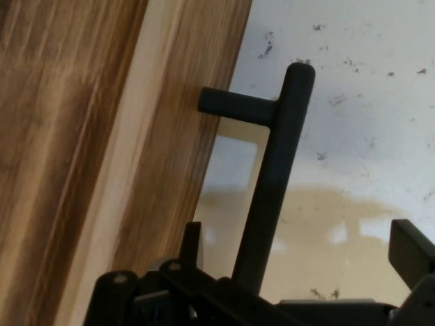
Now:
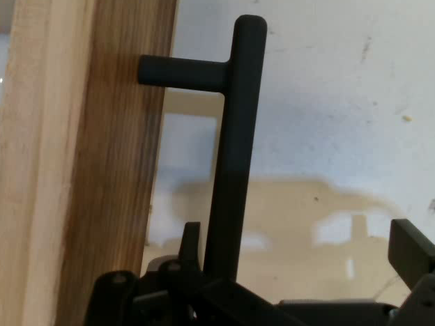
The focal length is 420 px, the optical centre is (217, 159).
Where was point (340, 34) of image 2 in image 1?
out of view
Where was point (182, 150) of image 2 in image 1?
out of view
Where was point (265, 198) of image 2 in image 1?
out of view
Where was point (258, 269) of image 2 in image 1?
out of view
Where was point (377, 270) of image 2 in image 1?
out of view
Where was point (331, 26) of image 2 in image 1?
out of view
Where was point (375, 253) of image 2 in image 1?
out of view
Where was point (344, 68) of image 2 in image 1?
out of view
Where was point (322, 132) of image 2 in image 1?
out of view
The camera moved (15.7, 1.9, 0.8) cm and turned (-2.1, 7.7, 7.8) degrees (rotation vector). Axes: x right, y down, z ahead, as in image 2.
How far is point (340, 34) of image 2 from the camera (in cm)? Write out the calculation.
In image 1: out of view, so can't triangulate
Depth by eye: about 25.1 cm
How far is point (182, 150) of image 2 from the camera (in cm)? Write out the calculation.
In image 1: out of view, so can't triangulate
Depth by eye: about 25.7 cm
